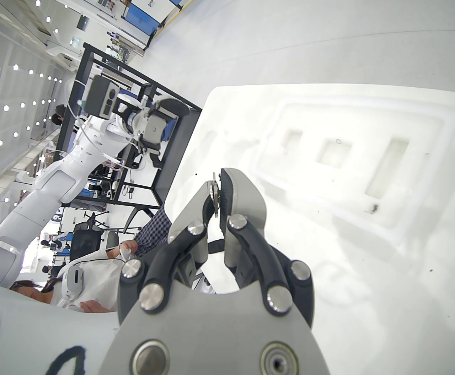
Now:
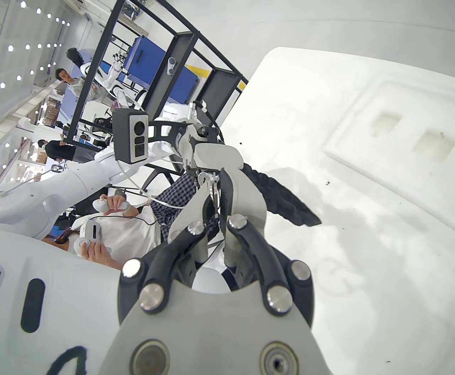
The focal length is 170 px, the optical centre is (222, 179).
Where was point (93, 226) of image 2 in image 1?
[75, 271]
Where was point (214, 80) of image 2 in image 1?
[184, 118]
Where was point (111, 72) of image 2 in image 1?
hidden
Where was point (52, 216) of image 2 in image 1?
[21, 264]
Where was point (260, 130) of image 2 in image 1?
[209, 160]
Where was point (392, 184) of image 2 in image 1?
[303, 196]
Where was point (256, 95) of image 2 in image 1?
[204, 131]
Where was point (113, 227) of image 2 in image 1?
[95, 270]
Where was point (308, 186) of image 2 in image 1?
hidden
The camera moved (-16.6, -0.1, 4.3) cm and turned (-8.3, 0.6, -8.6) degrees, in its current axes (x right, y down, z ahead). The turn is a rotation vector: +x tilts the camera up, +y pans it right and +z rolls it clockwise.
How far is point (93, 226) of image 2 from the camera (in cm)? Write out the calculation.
Match in image 1: (75, 271)
Lens distortion: too large to triangulate
Estimated depth: about 76.6 cm
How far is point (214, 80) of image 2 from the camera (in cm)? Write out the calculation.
Match in image 1: (184, 118)
Lens distortion: small
Without the rotation = (184, 118) rotated by (8.3, -0.6, 8.6) degrees = (192, 83)
Disparity in x = 192 - 214 = -22 px
Pixels from centre = 192 - 222 = -30 px
Depth = (focal length * move right - pixels from centre * move ahead) / disparity = (170 * (-16.6) - (-30) * 4.3) / (-22) = (-2822 - (-129)) / (-22) = -2693 / (-22) = 122.4 cm
